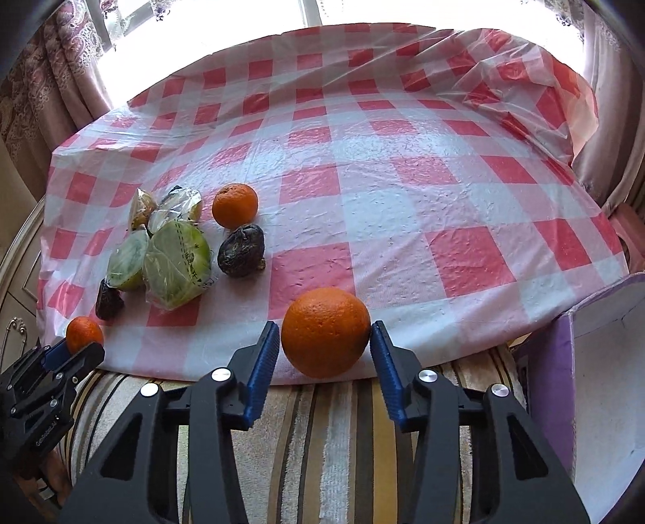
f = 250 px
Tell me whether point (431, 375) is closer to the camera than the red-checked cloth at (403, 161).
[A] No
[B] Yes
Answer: B
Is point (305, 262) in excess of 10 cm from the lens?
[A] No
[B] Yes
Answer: B
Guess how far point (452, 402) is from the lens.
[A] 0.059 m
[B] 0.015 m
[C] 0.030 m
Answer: A
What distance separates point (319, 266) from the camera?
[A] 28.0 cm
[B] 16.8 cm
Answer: B
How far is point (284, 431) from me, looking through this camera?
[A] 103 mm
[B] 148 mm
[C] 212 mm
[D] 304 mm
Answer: A
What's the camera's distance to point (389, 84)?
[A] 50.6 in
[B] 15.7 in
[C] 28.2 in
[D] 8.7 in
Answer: B
